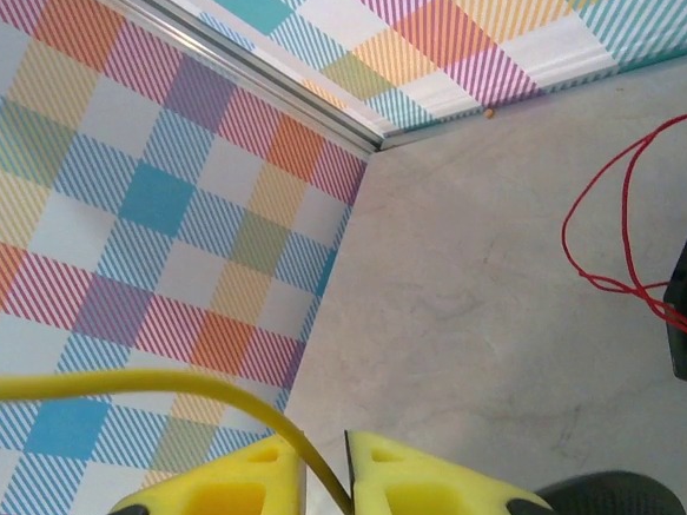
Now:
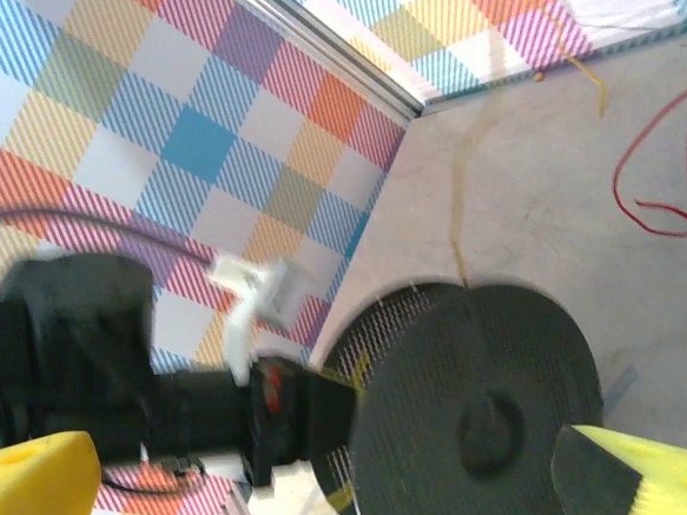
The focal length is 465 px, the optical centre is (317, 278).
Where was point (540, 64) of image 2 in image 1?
[489, 101]
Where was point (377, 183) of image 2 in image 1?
[343, 218]
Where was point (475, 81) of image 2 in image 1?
[429, 117]
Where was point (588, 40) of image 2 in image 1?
[531, 80]
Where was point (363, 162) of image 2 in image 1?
[327, 199]
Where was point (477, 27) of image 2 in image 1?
[424, 69]
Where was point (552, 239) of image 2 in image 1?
[511, 285]
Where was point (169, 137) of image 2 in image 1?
[125, 195]
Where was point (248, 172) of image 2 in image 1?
[209, 222]
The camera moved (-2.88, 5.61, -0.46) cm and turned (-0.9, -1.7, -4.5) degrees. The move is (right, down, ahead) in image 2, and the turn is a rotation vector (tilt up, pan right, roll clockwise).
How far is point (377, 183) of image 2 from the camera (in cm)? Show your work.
Same point in image 1: (343, 218)
Lens distortion: small
Corrected for the turn = (343, 218) rotated by (0.9, 1.7, 4.5) degrees = (362, 213)
Disparity in y = 213 - 183 = 30 px
Pixels from centre = 213 - 278 = -65 px
Depth = (focal length * move down - pixels from centre * move ahead) / disparity = (465 * 5.61 - (-65) * (-0.46)) / 30 = (2608.65 - 29.9) / 30 = 2578.75 / 30 = 86.0 cm
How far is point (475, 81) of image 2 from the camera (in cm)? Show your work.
Same point in image 1: (429, 117)
Lens distortion: small
Corrected for the turn = (429, 117) rotated by (0.9, 1.7, 4.5) degrees = (457, 117)
Disparity in y = 117 - 81 = 36 px
Pixels from centre = 117 - 278 = -161 px
Depth = (focal length * move down - pixels from centre * move ahead) / disparity = (465 * 5.61 - (-161) * (-0.46)) / 36 = (2608.65 - 74.06) / 36 = 2534.59 / 36 = 70.4 cm
